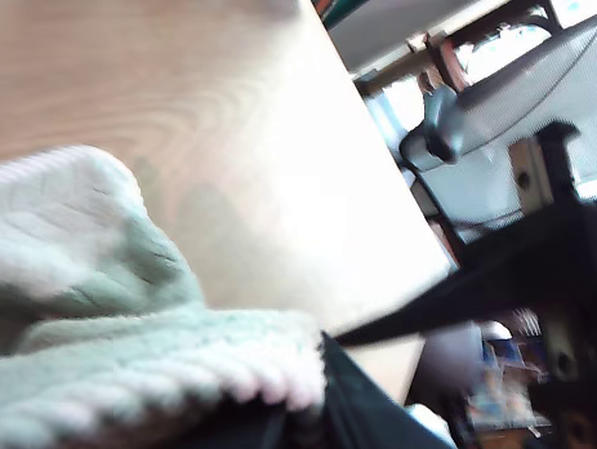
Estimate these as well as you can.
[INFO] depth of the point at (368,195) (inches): 23.4
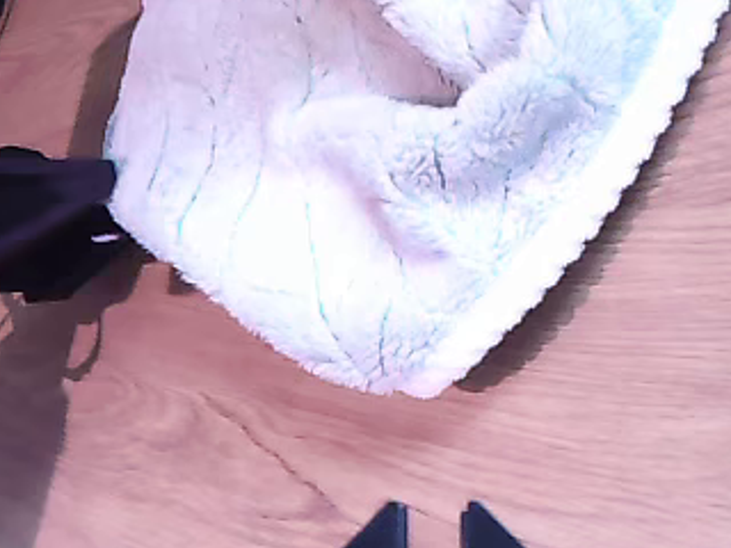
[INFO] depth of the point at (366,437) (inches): 10.5
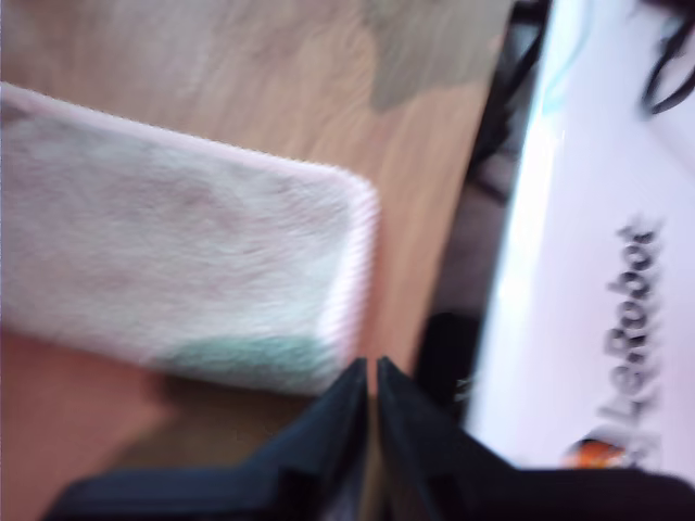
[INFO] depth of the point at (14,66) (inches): 12.5
